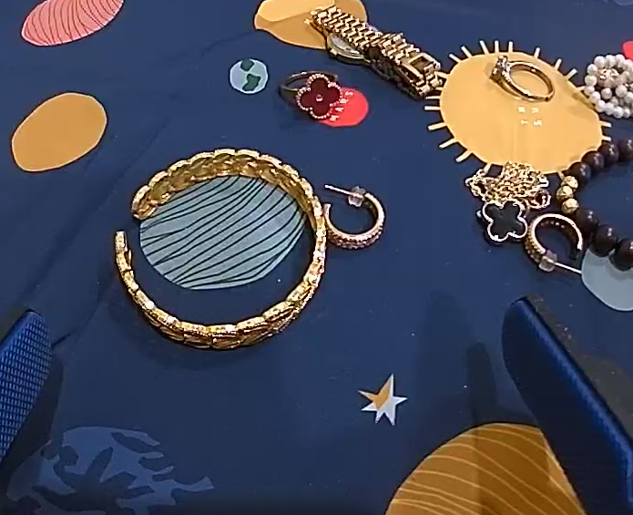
Input: Let me know the depth of the surface at (310, 333). No need to be exact.
Output: 0.14 m.
Input: How far does the surface at (305, 193) lie from the point of view of this shot? No need to be exact.
Output: 0.15 m.
Input: Give the 3D distance separating the surface at (310, 333) and the surface at (305, 193). No need to be exact.
Output: 0.04 m.
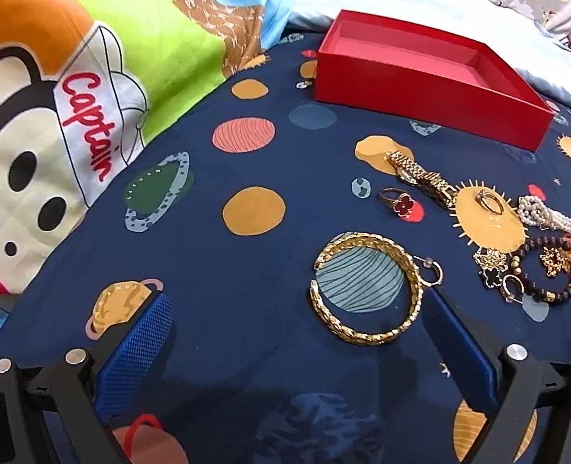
Input: Let me know the depth of the surface at (77, 67). No need to be exact.
Output: 0.15 m.
Input: How far does the surface at (234, 224) lie from the point of view of this shot? No need to be exact.
Output: 0.17 m.
Input: Give the 3D distance separating the surface at (180, 186) and the surface at (415, 220). No need to be exact.
Output: 0.15 m.
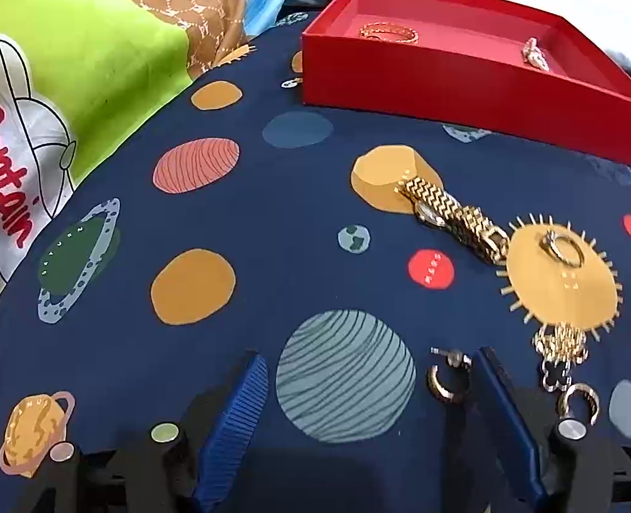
Input: Let me know the depth of the surface at (421, 7). No need to be exact.
Output: 0.35 m.
Input: How far does the surface at (491, 191) lie from the point of view of this shot? No need to be exact.
Output: 0.18 m.
Input: Give the 3D distance separating the surface at (342, 25) and the surface at (191, 16). No need to be exact.
Output: 0.13 m.
